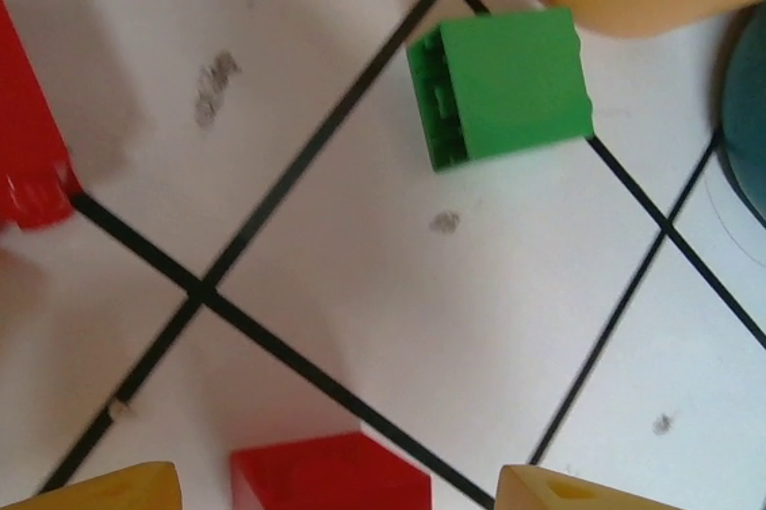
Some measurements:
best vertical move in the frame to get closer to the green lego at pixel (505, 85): up
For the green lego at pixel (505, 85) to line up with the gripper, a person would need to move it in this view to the left.
